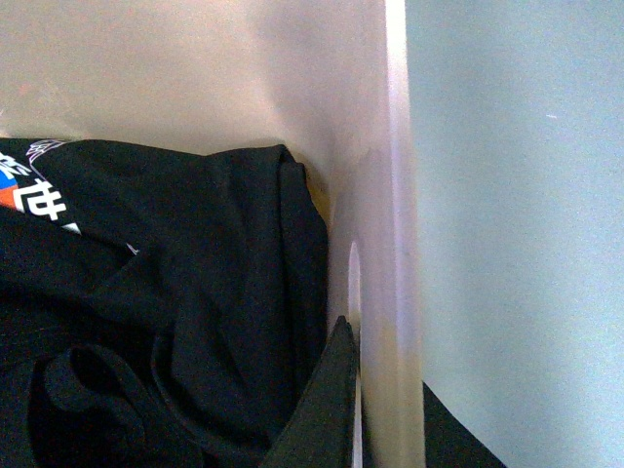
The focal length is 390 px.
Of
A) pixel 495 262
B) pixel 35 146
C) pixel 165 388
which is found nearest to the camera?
pixel 165 388

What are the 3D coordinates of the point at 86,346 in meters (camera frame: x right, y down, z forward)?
(-0.115, 0.055, 0.195)

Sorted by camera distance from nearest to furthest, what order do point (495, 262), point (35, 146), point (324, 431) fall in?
point (324, 431) < point (35, 146) < point (495, 262)

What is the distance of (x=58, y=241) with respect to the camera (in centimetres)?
21.3

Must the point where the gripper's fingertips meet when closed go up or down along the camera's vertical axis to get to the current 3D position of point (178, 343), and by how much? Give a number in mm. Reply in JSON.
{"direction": "down", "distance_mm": 28}

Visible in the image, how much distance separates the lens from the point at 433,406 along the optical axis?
0.222 feet

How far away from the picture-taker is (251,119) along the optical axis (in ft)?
0.656

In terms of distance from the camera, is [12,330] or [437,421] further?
[12,330]

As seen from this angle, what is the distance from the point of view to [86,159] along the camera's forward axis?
21.0 cm

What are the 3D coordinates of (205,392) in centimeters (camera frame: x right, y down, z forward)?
(-4.9, 7.1, 17.8)

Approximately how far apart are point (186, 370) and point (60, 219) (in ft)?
0.378

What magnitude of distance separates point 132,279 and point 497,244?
0.273 m

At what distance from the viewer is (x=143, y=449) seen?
18.6 cm

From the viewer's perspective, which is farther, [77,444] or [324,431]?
[77,444]

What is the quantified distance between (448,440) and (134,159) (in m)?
0.210

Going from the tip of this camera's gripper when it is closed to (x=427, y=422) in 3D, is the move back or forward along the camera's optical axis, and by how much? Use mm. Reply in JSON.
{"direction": "back", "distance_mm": 36}

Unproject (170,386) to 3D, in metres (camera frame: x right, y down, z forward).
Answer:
(-0.066, 0.069, 0.180)

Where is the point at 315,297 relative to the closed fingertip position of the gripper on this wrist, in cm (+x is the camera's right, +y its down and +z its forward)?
(-0.6, 0.5, 8.3)

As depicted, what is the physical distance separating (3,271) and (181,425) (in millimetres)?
128

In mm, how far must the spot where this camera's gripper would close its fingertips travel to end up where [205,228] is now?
114

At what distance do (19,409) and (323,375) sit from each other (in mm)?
178

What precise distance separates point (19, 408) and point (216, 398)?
0.299 ft

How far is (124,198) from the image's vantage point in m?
0.196

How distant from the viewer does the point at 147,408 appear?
187mm

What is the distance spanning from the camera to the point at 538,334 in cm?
29.9

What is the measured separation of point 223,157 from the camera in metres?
0.201

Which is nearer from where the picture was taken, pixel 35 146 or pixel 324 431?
pixel 324 431
